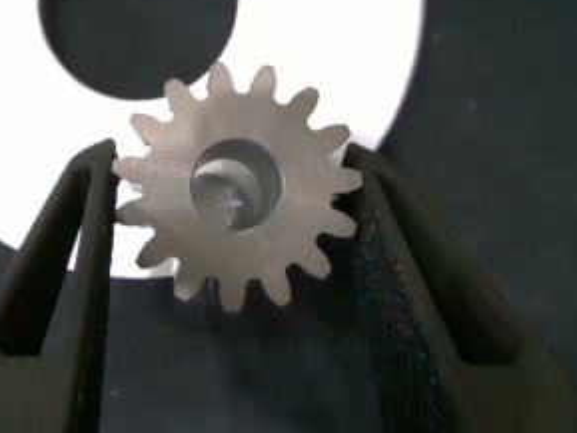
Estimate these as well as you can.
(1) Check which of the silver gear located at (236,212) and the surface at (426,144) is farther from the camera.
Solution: The surface at (426,144)
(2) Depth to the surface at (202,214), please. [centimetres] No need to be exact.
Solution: 11 centimetres
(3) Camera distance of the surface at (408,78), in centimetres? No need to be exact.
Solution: 16 centimetres
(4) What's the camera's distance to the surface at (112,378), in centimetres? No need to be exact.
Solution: 16 centimetres
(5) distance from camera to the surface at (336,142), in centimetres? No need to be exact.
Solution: 11 centimetres
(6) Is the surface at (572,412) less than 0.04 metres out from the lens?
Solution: Nope
